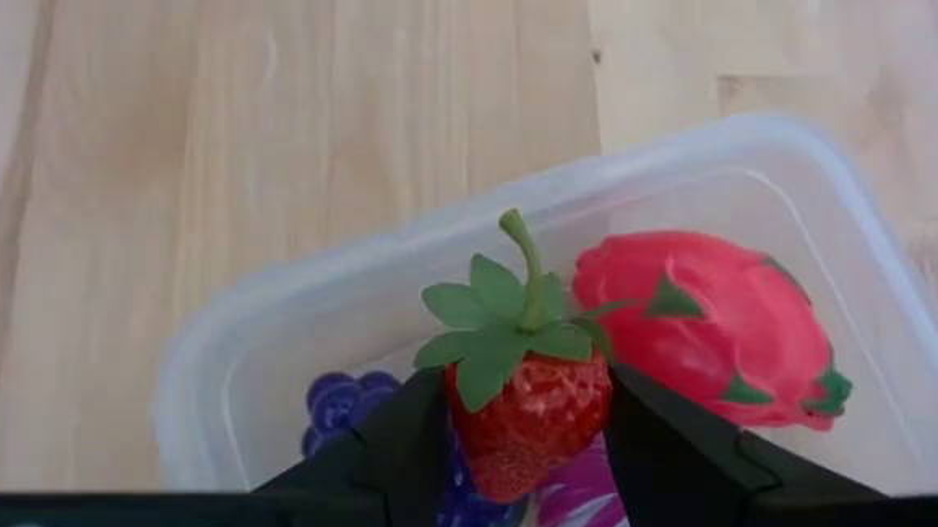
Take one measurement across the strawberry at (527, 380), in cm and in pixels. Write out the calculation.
Real span ~ 4.1 cm
Edges: (436, 286), (589, 445)
Span in pixels = sqrt((589 - 436)**2 + (445 - 286)**2) = 221 px
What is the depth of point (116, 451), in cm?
14.8
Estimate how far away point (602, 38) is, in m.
0.19
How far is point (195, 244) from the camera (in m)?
0.16
